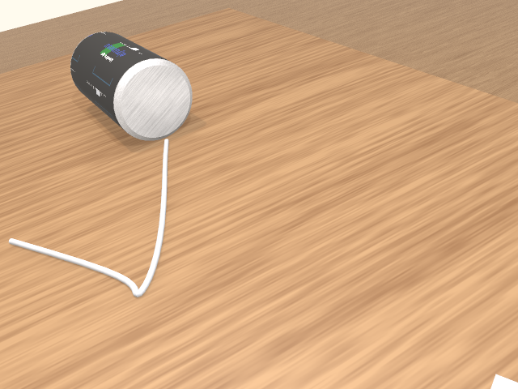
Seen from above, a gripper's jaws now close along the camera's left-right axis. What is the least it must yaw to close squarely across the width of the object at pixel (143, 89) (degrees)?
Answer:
29
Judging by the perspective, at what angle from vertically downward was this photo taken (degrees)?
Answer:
56
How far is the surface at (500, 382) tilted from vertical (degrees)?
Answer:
89
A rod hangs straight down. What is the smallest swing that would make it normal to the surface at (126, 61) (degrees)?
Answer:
16
